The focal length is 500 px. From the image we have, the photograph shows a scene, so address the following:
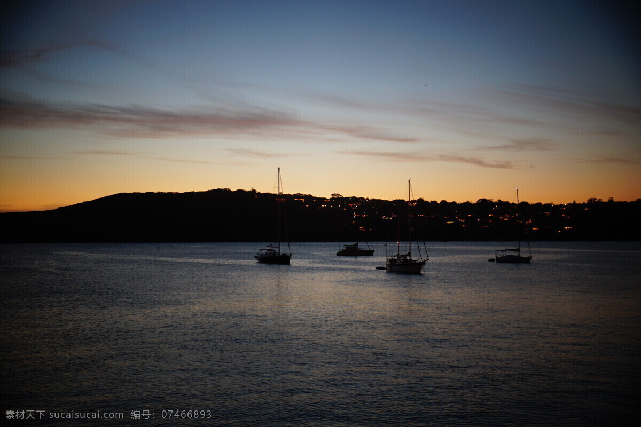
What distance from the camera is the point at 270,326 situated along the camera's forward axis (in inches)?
1532

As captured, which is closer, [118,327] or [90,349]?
[90,349]

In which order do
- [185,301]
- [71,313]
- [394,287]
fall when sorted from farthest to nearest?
1. [394,287]
2. [185,301]
3. [71,313]

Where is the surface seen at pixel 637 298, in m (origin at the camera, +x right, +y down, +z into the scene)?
(36.59, 9.77, 57.75)

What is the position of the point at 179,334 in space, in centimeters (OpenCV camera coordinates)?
(-1009, 871, 3588)

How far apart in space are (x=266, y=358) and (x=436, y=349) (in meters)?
10.5

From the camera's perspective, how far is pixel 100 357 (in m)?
29.1

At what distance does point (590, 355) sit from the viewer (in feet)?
96.5

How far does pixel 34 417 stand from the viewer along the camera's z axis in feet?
65.3

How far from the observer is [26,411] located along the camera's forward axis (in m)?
20.6

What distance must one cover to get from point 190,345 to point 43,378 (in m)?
9.33

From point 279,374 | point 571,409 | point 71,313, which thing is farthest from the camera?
point 71,313

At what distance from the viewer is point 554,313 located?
45750mm

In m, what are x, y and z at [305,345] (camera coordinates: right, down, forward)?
(-0.95, 8.52, 32.25)

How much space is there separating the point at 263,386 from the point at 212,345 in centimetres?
972

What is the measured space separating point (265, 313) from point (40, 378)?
22.8 metres

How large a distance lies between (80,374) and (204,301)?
96.5 feet

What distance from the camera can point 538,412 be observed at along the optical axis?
20359 millimetres

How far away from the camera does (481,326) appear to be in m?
38.7

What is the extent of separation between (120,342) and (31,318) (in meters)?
15.9

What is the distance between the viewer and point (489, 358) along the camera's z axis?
28.6m

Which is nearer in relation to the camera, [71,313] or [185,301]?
[71,313]
